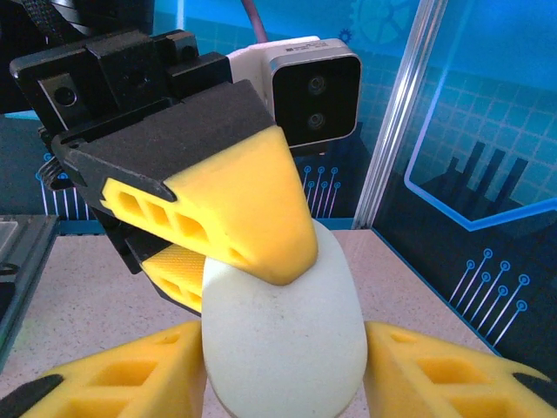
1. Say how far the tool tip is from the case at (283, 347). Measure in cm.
1.4
